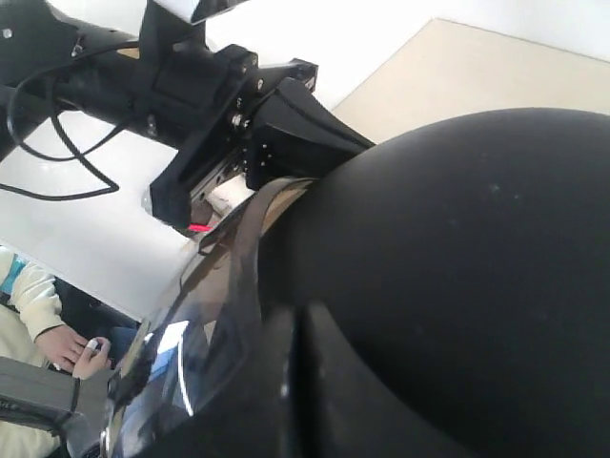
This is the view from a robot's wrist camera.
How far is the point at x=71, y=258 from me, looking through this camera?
About 76.2 cm.

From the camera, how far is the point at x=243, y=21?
About 84.2 cm.

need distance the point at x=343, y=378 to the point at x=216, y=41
About 84.2 cm.

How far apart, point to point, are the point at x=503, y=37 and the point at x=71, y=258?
About 79.2 cm.

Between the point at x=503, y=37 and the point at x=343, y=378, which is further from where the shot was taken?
The point at x=503, y=37.

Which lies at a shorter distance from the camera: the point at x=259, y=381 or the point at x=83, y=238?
The point at x=259, y=381.

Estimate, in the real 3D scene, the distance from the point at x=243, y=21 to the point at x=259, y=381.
About 85.0 cm.

